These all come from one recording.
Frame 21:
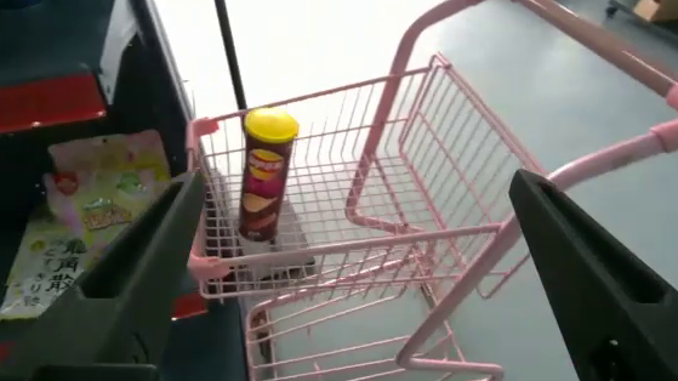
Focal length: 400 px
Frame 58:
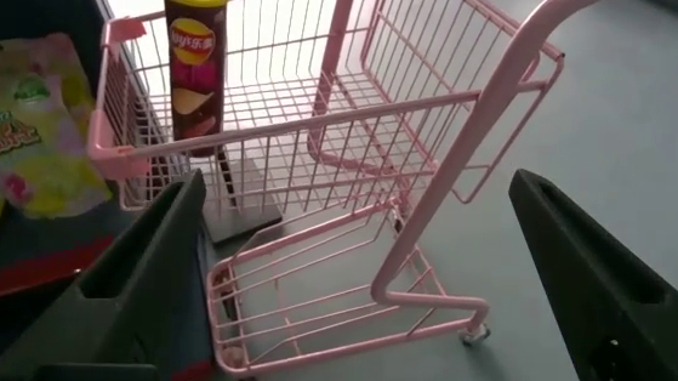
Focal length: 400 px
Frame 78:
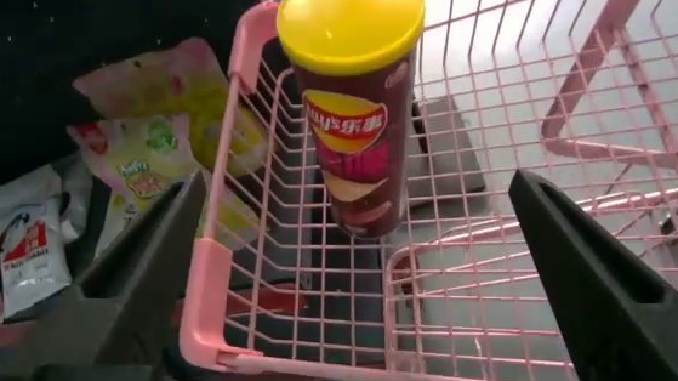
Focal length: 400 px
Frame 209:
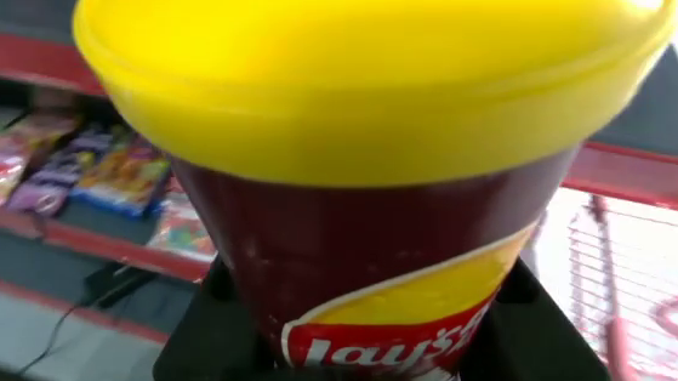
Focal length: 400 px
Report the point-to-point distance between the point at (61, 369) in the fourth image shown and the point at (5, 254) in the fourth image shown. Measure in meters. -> I get 0.369 m.
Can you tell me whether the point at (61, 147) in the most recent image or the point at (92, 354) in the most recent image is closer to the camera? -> Should be the point at (61, 147) in the most recent image.
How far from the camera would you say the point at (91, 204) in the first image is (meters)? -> Depth: 0.602 m.
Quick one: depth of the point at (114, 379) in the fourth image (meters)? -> Maybe 1.011 m.
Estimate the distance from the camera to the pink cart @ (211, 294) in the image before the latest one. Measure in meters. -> Depth: 0.241 m.
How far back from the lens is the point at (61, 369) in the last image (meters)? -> Depth: 1.039 m.
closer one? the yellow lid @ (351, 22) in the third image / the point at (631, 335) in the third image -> It looks like the point at (631, 335) in the third image is nearer.
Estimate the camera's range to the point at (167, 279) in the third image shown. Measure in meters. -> Roughly 0.095 m from the viewpoint.
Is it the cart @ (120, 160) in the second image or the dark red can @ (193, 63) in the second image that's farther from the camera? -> the dark red can
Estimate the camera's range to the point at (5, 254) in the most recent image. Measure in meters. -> Somewhere near 1.108 m.
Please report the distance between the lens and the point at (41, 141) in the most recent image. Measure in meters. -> Its depth is about 0.805 m.
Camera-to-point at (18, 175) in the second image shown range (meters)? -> Looks like 0.521 m.
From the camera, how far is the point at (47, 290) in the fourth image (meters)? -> Its depth is about 1.057 m.
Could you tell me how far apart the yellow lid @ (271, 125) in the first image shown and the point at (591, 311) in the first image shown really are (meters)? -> My estimate is 0.454 m.
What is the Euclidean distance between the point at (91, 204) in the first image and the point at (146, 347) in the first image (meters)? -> roughly 0.620 m
